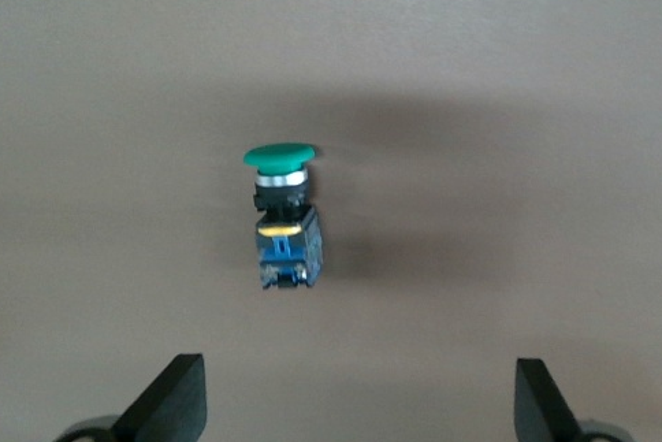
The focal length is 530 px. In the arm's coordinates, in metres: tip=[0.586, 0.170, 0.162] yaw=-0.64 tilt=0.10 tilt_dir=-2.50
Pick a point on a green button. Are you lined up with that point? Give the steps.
Green button: at (274, 159)
Going straight down, the gripper lands at: (387, 221)
Error right in the image ≈ -0.058 m
Error up in the image ≈ 0.044 m
Image right, in the arm's axes = (cos(yaw), sin(yaw)) = (cos(-0.64), sin(-0.64)) = (0.802, -0.597)
Image up, in the arm's axes = (-sin(yaw), cos(yaw)) = (0.597, 0.802)
Move = error right × image right + error up × image up = -0.058 × (0.802, -0.597) + 0.044 × (0.597, 0.802) = (-0.020, 0.070) m
Target = tip + move = (0.586, 0.170) + (-0.020, 0.070) = (0.566, 0.240) m
Length of the move = √((-0.020)² + 0.070²) = 0.073 m
Lined up (within 0.02 m)? 0.073 ≥ 0.02, so no
